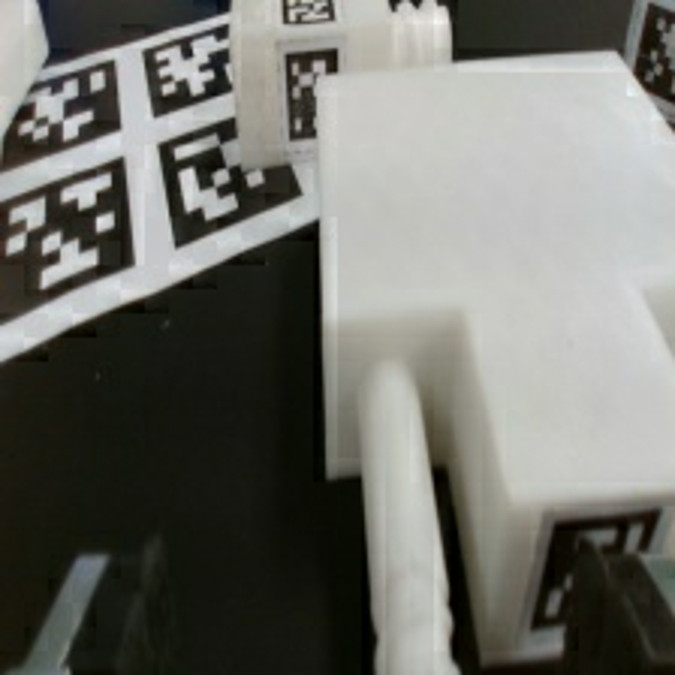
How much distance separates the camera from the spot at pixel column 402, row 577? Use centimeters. 8.5
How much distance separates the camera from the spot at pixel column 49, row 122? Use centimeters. 21.2
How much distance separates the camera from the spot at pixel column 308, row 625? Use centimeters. 10.4
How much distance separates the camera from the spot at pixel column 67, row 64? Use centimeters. 24.0
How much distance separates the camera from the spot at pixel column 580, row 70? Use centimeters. 15.2
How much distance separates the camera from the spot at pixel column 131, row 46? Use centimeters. 24.8
